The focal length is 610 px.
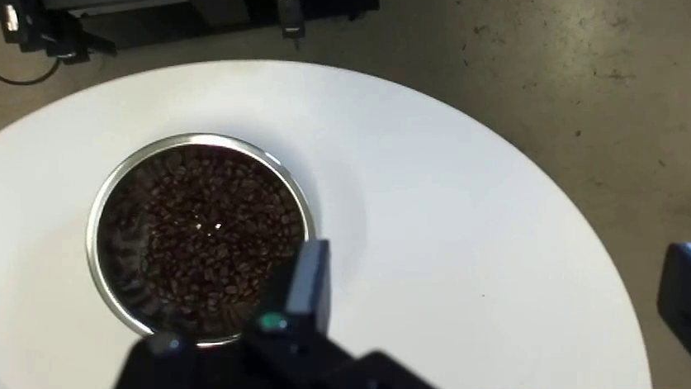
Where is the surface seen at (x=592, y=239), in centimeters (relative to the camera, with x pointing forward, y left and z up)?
(68.3, -28.5, -5.2)

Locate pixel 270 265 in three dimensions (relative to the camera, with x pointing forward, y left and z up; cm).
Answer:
(61.4, 7.5, -7.1)

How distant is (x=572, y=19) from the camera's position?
1444 millimetres

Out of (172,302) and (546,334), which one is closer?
(172,302)

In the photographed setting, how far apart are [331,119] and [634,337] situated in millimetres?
440

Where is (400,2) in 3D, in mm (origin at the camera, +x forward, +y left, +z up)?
(1404, -130, 448)

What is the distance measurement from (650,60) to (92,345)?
1.405 m

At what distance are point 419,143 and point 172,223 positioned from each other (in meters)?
0.264

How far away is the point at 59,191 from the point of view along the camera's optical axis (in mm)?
617

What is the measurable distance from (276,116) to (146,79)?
131 mm

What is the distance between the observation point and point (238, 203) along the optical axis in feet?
1.963

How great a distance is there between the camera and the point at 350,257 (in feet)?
2.138

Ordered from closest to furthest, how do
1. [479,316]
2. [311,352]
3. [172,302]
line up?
[311,352], [172,302], [479,316]

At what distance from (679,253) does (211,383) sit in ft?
0.383

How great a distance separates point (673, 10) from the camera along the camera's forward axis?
4.790 feet

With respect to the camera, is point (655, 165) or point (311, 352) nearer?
point (311, 352)

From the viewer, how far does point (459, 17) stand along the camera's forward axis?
1.421 m

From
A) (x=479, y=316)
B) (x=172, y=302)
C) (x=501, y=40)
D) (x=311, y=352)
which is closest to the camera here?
(x=311, y=352)

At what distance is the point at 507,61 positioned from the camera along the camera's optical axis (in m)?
1.445

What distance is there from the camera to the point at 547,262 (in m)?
0.680

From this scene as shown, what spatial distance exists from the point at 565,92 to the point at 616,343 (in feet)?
2.976

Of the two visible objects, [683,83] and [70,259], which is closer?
[70,259]

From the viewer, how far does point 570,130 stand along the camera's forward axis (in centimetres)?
148.1
